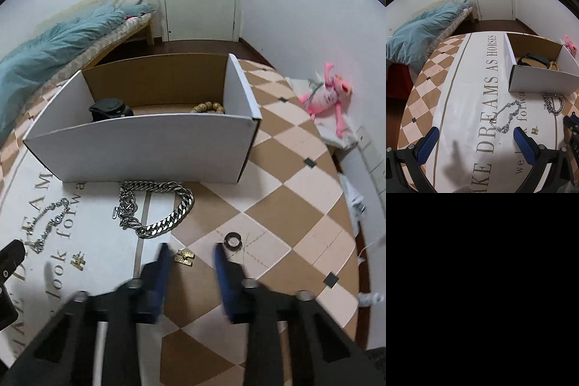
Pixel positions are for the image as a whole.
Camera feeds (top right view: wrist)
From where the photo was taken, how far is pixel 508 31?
1.244 metres

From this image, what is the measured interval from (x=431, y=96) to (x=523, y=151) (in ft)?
0.688

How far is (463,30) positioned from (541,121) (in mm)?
1934

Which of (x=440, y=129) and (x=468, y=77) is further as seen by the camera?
(x=468, y=77)

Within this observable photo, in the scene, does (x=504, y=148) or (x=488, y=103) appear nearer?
(x=504, y=148)

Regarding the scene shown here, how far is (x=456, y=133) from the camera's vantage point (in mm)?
147

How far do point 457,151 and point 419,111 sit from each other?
0.422 ft

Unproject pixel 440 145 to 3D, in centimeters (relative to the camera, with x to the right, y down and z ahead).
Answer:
(-7.5, 8.9, 13.7)

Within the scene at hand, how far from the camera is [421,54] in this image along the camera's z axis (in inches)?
10.54

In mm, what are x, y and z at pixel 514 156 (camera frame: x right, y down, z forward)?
(54, 96, 118)

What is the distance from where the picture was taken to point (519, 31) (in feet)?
4.069

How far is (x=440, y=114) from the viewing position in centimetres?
16.7

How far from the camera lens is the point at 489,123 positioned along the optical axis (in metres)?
0.150

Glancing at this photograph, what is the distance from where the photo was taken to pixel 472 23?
5.431 feet

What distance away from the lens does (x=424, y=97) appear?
19.2cm

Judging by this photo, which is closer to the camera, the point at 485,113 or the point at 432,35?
the point at 485,113

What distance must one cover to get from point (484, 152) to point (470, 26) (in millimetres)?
2101
